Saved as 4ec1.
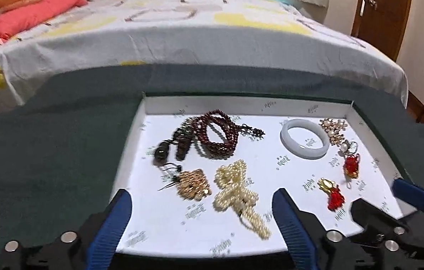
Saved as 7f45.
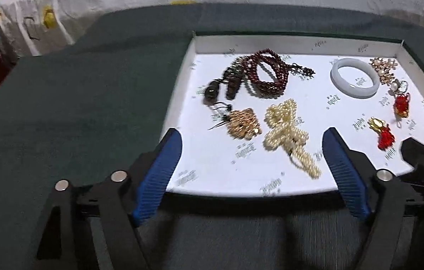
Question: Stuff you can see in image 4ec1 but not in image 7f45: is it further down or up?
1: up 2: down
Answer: 1: up

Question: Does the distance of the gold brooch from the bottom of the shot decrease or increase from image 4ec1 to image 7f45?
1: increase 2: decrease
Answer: 1: increase

